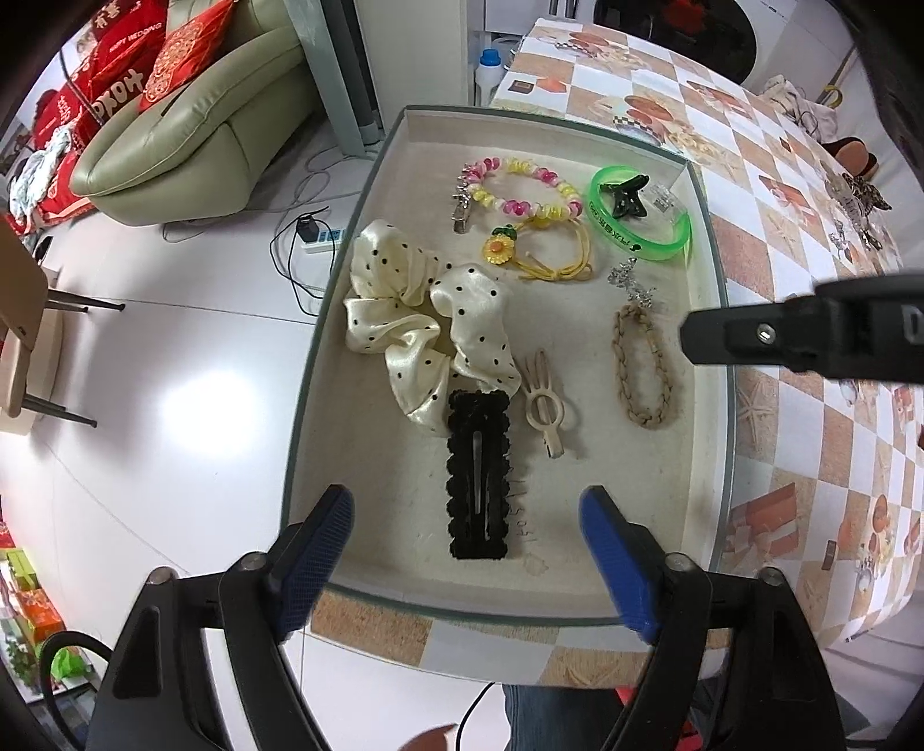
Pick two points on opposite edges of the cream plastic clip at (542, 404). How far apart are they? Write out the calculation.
True size ≈ 5.2 cm
Edge pixels: (524, 358), (562, 454)
Size in pixels = √((562 − 524)² + (454 − 358)²) = 103 px
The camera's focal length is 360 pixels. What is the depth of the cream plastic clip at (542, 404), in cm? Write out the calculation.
Depth = focal length × true size / size in pixels = 360 × 5.2 / 103 = 18.2 cm
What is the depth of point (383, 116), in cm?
81.7
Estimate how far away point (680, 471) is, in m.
0.171
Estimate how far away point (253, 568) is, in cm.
6.7
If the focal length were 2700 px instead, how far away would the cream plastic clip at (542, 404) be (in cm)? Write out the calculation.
Depth = focal length × true size / size in pixels = 2700 × 5.2 / 103 = 136.3 cm
